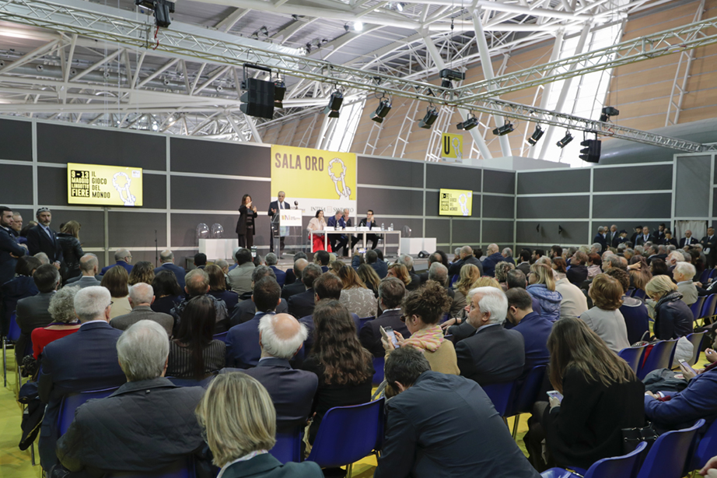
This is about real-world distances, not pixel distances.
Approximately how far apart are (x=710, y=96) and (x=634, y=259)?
40.8 feet

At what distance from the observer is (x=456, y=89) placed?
11.9m

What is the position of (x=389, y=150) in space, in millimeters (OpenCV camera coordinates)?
(1571, -4380, 24679)

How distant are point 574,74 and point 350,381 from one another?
10721 millimetres

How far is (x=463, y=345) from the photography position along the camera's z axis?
285cm

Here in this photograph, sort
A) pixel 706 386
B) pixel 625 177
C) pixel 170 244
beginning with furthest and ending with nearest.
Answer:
pixel 625 177 → pixel 170 244 → pixel 706 386

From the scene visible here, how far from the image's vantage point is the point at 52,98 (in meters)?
22.1

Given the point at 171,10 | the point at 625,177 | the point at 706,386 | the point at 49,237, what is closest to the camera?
the point at 706,386

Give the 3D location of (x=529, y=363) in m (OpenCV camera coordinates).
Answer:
(1.11, 0.81, 3.16)

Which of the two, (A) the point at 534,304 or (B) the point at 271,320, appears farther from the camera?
(A) the point at 534,304

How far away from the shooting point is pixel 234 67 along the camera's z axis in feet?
59.9

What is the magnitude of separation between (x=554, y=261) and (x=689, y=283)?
150 cm

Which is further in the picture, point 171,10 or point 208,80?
point 208,80

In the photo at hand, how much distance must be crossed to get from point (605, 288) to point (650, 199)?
14439 mm

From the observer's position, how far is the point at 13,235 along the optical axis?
21.7 ft

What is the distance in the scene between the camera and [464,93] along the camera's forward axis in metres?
12.6

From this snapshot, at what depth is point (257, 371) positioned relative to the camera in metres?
2.24

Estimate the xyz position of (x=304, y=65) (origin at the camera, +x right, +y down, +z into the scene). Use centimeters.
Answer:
(-118, -378, 1086)

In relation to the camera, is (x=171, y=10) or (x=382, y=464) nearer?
(x=382, y=464)

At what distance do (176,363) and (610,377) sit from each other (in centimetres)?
210

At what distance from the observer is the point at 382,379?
12.0 ft

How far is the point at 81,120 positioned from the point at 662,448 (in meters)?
32.1

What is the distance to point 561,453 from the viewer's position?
2280mm
